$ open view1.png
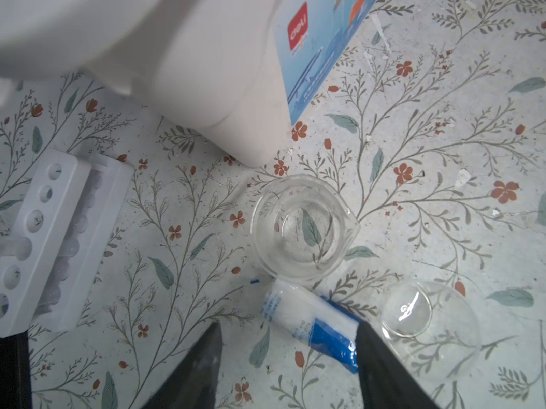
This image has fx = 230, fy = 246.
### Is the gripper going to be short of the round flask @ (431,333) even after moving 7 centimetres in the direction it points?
No

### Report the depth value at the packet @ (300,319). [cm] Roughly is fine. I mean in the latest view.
Approx. 16 centimetres

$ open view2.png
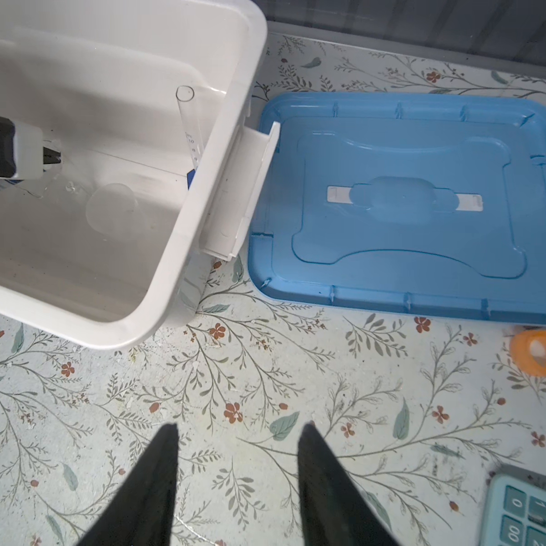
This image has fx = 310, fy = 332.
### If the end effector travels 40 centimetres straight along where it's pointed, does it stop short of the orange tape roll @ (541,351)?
No

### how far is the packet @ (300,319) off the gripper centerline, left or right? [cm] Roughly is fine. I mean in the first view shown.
Right 1 centimetre

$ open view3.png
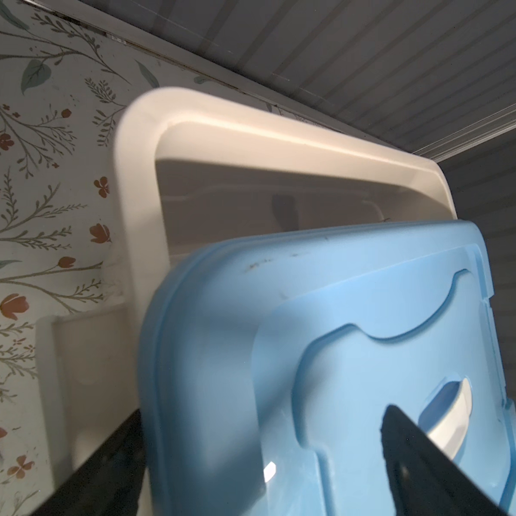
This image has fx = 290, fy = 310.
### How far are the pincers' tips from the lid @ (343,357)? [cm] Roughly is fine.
Approx. 4 centimetres

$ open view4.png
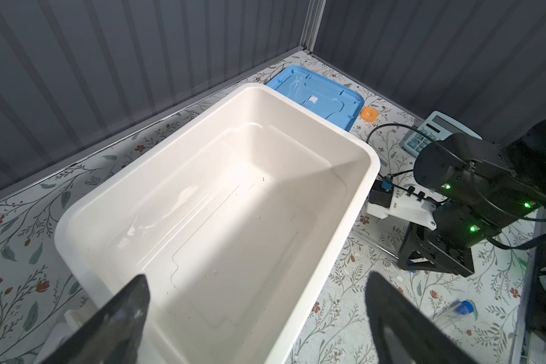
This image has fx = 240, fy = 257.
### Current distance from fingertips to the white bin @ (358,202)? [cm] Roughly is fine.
Approx. 22 centimetres

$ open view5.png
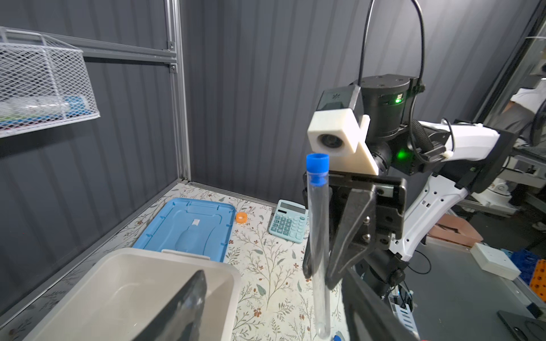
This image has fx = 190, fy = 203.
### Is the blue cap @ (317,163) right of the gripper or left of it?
Right

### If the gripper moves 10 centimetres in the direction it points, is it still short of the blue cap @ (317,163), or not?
No

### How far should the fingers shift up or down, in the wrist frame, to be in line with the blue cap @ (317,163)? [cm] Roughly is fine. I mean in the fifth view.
Up 3 centimetres

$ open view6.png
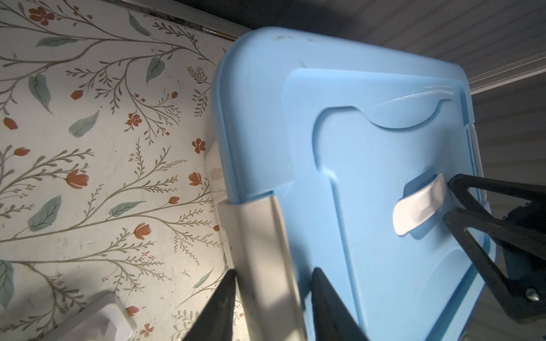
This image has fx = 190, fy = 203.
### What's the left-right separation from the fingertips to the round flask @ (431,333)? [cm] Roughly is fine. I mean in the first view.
Right 11 centimetres

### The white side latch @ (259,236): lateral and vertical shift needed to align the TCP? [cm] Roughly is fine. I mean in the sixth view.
Left 0 centimetres; up 3 centimetres

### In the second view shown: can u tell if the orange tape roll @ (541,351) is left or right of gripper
Right

